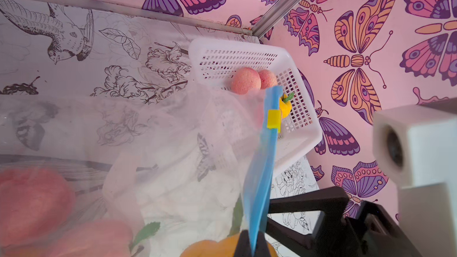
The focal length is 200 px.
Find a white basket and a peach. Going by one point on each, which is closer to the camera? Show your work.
White basket: at (216, 56), depth ≈ 39.3 cm
Peach: at (28, 197), depth ≈ 19.0 cm
Depths: 19.0 < 39.3
Closer: peach
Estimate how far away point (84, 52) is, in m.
0.306
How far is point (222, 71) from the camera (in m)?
0.450
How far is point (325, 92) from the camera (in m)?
0.622
